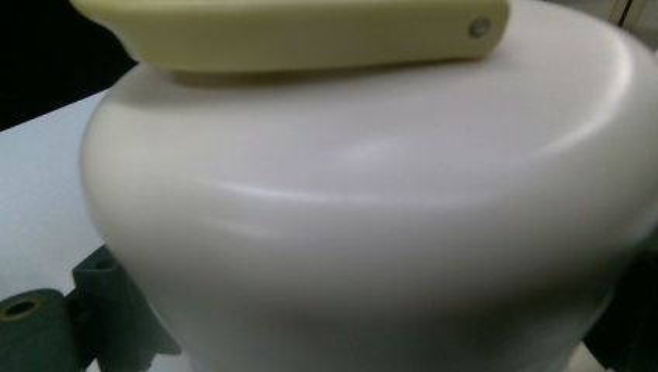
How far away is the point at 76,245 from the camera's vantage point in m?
0.19

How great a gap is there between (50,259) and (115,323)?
0.16 m

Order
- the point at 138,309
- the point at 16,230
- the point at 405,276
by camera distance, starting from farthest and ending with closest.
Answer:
the point at 16,230
the point at 138,309
the point at 405,276

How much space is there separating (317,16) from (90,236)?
20.0 cm

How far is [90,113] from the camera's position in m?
0.34

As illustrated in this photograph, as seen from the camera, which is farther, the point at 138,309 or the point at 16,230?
the point at 16,230

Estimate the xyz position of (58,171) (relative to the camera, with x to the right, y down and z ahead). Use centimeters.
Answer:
(-20.7, -1.1, 25.6)

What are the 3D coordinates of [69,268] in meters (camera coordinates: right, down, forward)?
(-0.137, 0.044, 0.177)

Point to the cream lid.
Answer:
(318, 39)

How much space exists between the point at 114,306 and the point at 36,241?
180mm

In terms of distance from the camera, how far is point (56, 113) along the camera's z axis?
0.35m

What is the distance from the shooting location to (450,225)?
0.177 feet

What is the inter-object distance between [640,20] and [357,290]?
57.27 inches

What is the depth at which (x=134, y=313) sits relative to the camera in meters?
0.07

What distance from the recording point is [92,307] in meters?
0.07

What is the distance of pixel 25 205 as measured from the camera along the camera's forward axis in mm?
226

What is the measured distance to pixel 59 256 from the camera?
0.608 ft

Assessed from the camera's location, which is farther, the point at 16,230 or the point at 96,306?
the point at 16,230
